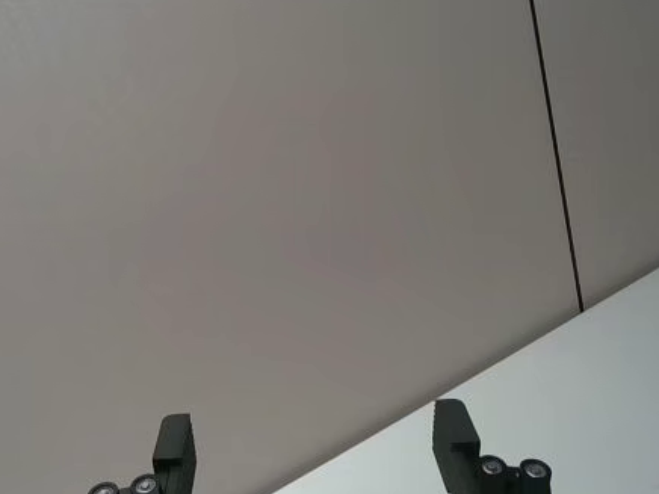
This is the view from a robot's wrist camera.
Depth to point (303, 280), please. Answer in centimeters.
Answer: 42.5 cm
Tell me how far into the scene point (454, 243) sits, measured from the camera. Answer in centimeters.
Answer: 49.6 cm
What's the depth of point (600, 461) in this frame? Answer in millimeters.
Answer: 353 mm
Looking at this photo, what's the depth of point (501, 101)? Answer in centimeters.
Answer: 49.6 cm
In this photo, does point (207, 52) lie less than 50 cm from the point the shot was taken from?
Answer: yes
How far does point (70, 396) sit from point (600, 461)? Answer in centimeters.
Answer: 31.4 cm
